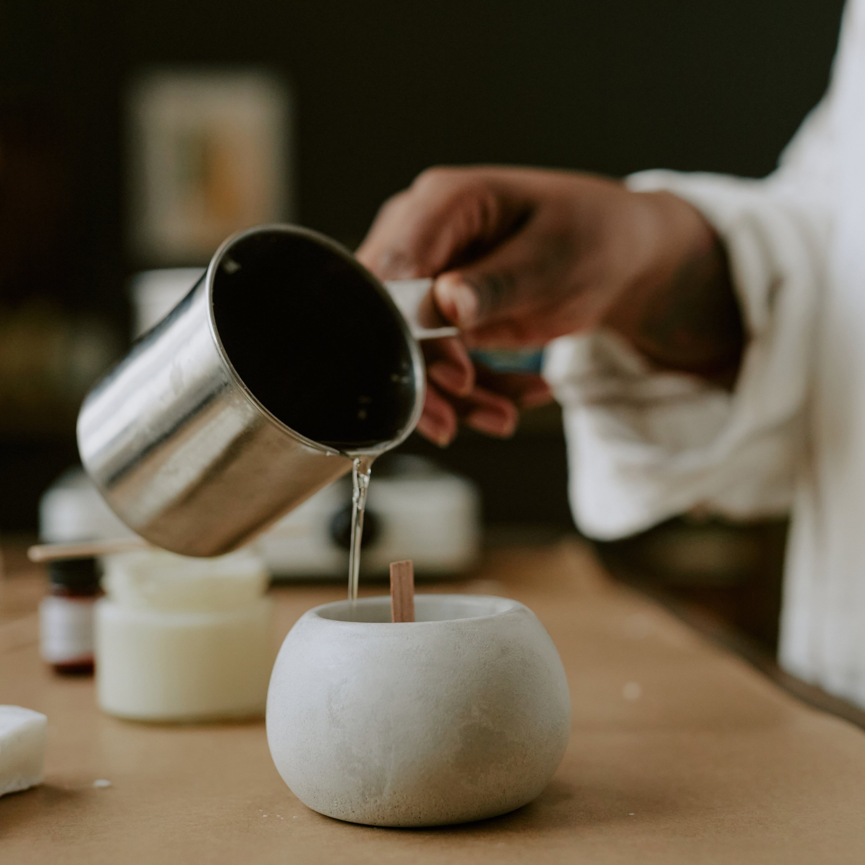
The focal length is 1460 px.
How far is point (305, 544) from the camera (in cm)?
95.9
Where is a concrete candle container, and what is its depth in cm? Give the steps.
Location: (418, 709)
Edge pixels: (267, 717), (568, 701)
Apparent size = √((568 − 267)² + (717 − 701)²) = 301 px
Physical size ≈ 9.5 cm
Distance from the camera = focal length × physical size ÷ apparent size = 1460 × 9.5 ÷ 301 = 46.1 cm
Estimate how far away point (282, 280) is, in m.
0.554
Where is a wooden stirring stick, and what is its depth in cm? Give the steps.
Location: (84, 549)
Edge pixels: (27, 554), (150, 544)
Apparent size = √((150 − 27)² + (554 − 544)²) = 123 px
Physical size ≈ 5.4 cm
Distance from the camera = focal length × physical size ÷ apparent size = 1460 × 5.4 ÷ 123 = 64.1 cm
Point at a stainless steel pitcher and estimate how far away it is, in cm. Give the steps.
Location: (254, 391)
Edge pixels: (111, 505), (426, 282)
Apparent size = √((426 − 111)² + (505 − 282)²) = 386 px
Physical size ≈ 13.9 cm
Distance from the camera = focal length × physical size ÷ apparent size = 1460 × 13.9 ÷ 386 = 52.6 cm
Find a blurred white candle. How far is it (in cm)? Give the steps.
Location: (182, 638)
Edge pixels: (96, 646), (271, 629)
Apparent size = √((271 − 96)² + (646 − 629)²) = 176 px
Physical size ≈ 7.2 cm
Distance from the camera = focal length × physical size ÷ apparent size = 1460 × 7.2 ÷ 176 = 59.7 cm
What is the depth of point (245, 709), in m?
0.595
